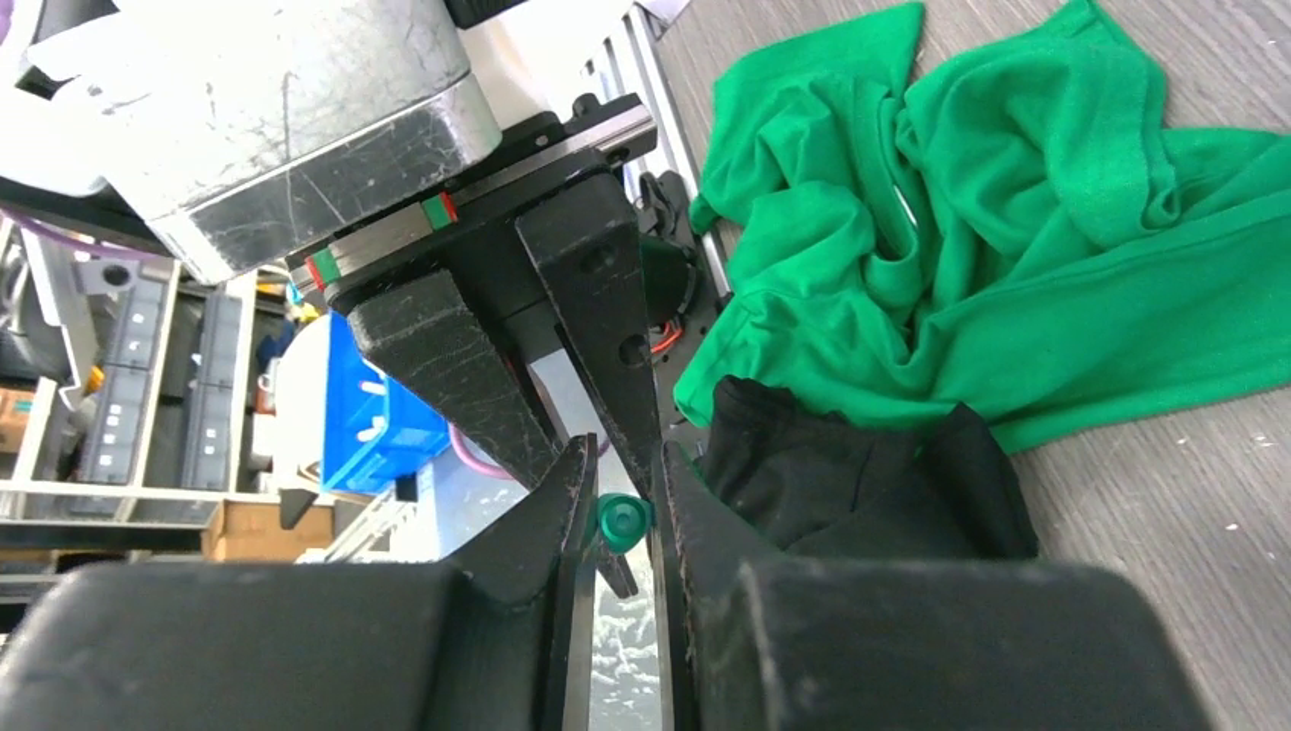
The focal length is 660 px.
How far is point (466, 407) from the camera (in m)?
0.145
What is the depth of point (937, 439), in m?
0.277
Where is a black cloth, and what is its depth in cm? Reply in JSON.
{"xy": [848, 494], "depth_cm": 27.7}
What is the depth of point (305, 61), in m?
0.069
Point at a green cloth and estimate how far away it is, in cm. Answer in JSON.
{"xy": [1074, 300], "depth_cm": 26.1}
